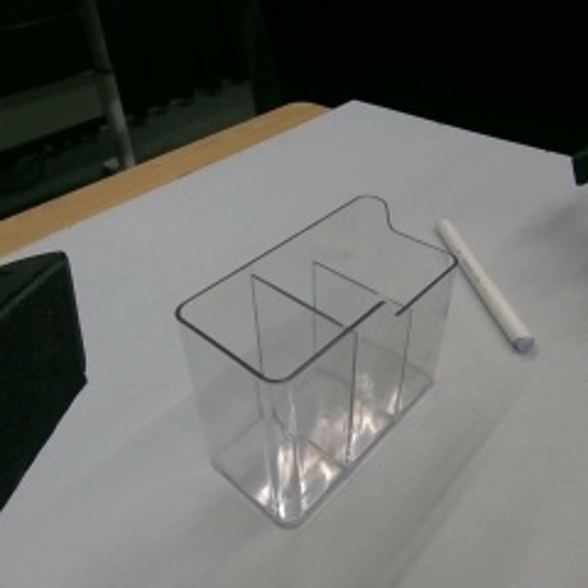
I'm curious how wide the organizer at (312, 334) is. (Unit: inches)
The span of the organizer at (312, 334) from edge to edge is 5.8 in.
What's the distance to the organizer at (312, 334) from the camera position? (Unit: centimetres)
From where the picture was taken, the organizer at (312, 334) is about 23.1 cm away.
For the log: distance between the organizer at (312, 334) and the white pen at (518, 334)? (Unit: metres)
Taking depth into account, the organizer at (312, 334) and the white pen at (518, 334) are 0.161 m apart.
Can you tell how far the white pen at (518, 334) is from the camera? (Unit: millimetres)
Seen from the camera, the white pen at (518, 334) lies at a depth of 327 mm.
